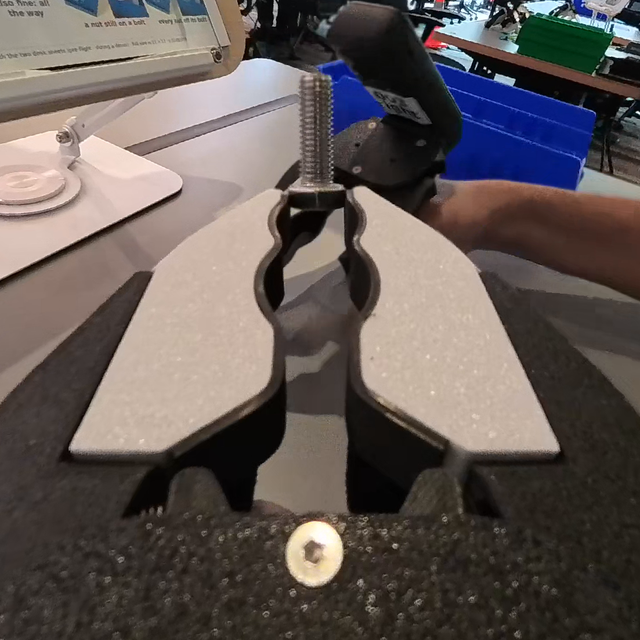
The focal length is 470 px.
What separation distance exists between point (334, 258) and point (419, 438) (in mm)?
327

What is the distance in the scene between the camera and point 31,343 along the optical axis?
27.8cm

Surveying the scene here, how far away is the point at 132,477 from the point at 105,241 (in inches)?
12.99

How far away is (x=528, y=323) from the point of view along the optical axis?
0.276 feet

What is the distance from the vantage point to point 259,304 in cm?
8.8

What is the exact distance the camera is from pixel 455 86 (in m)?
0.587

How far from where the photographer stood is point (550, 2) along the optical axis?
2.605 m

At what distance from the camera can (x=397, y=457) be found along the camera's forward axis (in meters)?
0.076

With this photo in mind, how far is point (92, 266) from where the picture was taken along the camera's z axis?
1.088 feet

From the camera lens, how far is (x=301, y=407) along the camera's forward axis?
0.282m

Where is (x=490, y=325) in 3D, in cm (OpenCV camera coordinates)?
(3.0, 0.0, 8.4)

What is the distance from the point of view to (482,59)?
1602 mm

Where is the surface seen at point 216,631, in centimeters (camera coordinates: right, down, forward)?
(-0.9, 2.8, 5.0)

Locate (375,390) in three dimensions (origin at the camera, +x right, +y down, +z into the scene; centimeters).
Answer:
(0.9, 1.0, 7.4)
